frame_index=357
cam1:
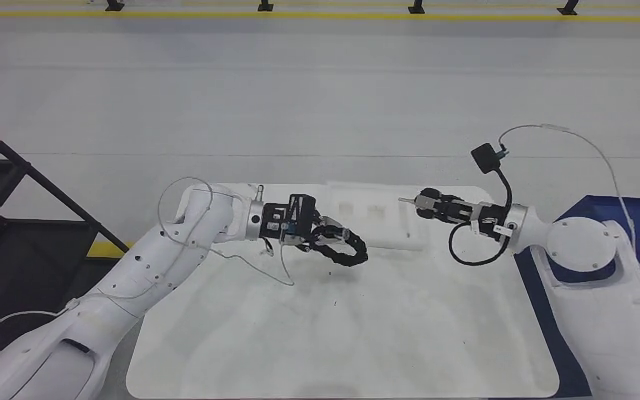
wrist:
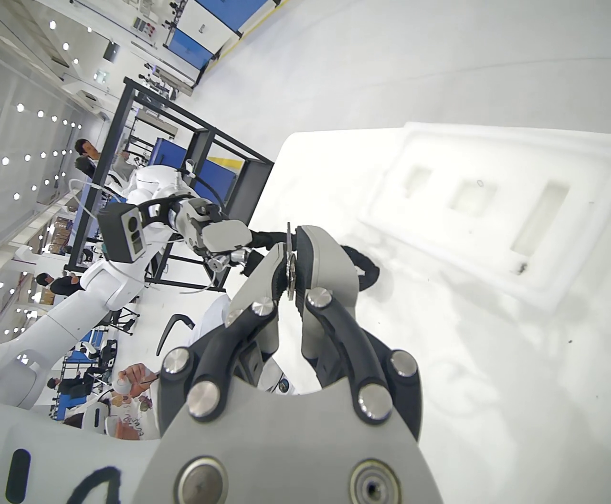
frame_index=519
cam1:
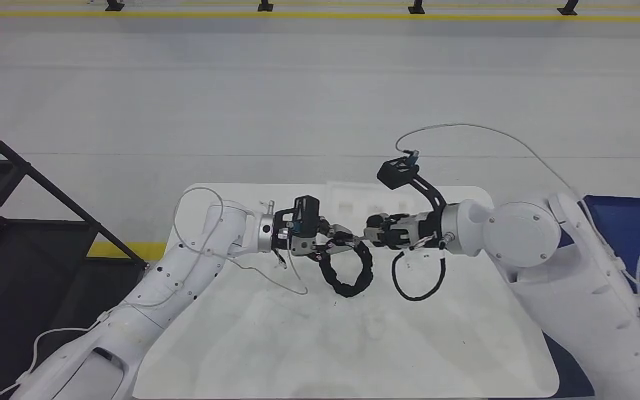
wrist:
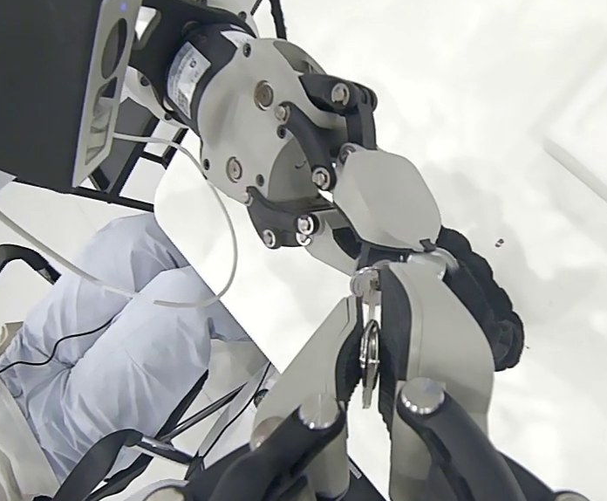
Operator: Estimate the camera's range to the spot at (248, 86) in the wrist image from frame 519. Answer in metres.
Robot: The camera is 0.20 m from the spot at (248, 86) in the wrist image from frame 519.
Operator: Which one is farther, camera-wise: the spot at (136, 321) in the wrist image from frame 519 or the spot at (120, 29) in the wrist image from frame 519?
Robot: The spot at (136, 321) in the wrist image from frame 519 is further.
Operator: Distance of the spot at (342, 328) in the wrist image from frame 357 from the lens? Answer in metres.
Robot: Its depth is about 0.08 m.
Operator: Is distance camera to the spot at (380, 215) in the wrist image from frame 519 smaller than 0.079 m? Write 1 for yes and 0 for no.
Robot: 0
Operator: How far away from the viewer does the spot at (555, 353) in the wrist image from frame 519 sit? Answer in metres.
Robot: 0.35 m, roughly.
